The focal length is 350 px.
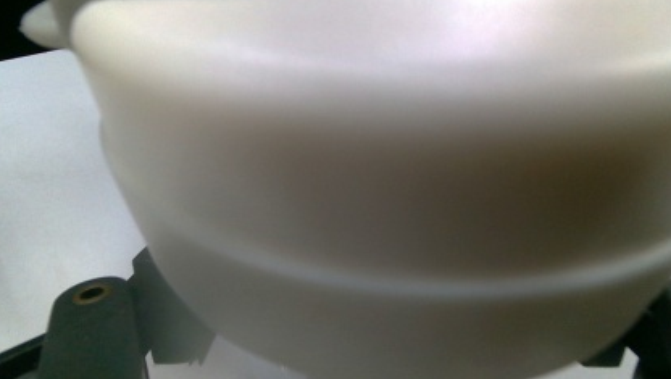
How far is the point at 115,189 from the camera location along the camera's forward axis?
184 mm

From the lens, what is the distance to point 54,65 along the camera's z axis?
30.9 centimetres

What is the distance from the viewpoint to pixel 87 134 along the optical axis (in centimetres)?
22.5

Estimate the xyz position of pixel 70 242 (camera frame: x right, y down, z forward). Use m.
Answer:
(-0.120, 0.024, 0.158)

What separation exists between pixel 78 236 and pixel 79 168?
0.057 m

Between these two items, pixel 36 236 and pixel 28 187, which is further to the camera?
pixel 28 187

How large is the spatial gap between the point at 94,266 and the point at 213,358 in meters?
0.072

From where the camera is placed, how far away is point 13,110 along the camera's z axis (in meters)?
0.247

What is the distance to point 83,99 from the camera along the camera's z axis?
26.1cm

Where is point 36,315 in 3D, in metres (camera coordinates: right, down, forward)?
(-0.113, 0.048, 0.132)

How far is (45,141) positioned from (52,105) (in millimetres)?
51

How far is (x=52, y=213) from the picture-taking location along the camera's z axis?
17.2cm

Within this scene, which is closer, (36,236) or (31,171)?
(36,236)

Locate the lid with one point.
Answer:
(383,157)

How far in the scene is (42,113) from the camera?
245 mm

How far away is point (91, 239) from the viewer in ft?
0.523

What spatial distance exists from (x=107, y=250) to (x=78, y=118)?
13.7 cm
